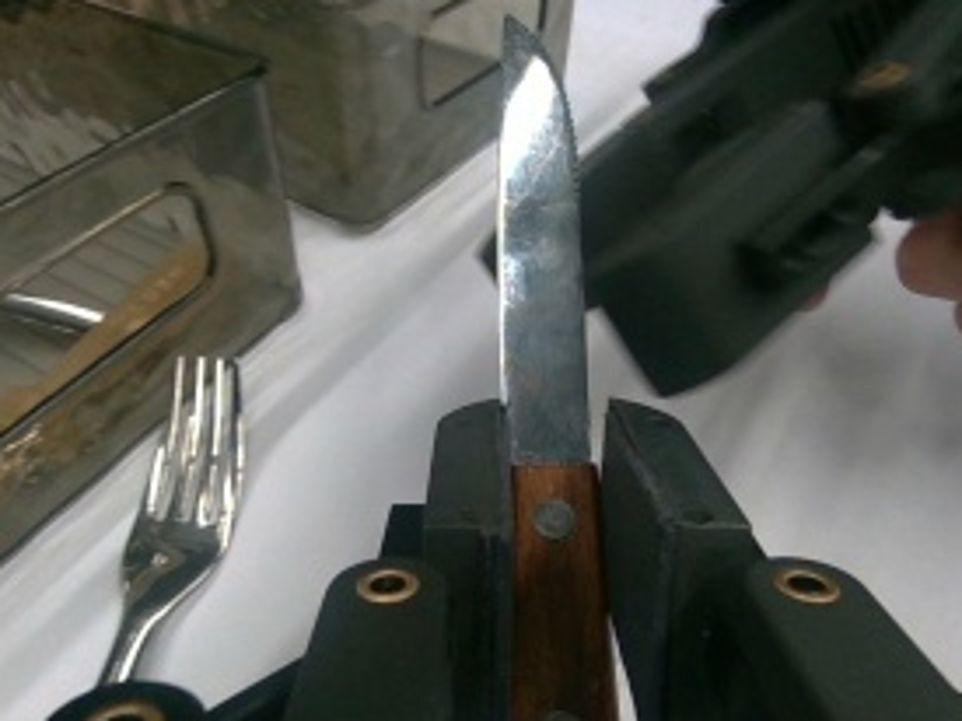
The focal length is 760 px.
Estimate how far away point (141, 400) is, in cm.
19.7
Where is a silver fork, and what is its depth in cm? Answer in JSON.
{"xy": [190, 509], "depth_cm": 19.2}
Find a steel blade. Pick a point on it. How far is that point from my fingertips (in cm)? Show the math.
Where the fingertips would meet: pixel (550, 466), depth: about 11.4 cm
Steel blade: pixel (540, 271), depth: about 11.1 cm
Ahead = object depth - fingertip depth = 11.1 - 11.4 = -0.3 cm
Right of the fingertips: about -0.2 cm
Down from the fingertips: about -2.9 cm
Total distance = sqrt(ahead^2 + right^2 + down^2) = sqrt((-0.3)^2 + (-0.2)^2 + (-2.9)^2) = 2.9 cm
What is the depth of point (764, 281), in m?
0.11
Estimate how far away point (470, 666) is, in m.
0.08
